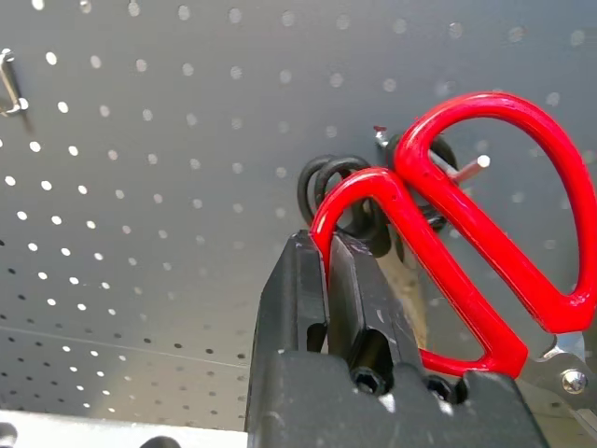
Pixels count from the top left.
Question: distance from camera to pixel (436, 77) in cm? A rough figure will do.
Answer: ~16 cm

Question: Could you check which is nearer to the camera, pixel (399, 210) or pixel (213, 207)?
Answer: Pixel (399, 210)

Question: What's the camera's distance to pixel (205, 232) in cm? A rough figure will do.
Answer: ~22 cm

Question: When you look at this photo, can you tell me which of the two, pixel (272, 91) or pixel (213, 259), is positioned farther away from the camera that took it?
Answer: Pixel (213, 259)

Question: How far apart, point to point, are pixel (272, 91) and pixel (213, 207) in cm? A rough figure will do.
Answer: ~7 cm

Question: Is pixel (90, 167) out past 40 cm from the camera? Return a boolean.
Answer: False

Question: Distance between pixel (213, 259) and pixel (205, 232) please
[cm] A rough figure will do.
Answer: ~2 cm

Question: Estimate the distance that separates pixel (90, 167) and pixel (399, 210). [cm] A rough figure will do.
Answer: ~18 cm

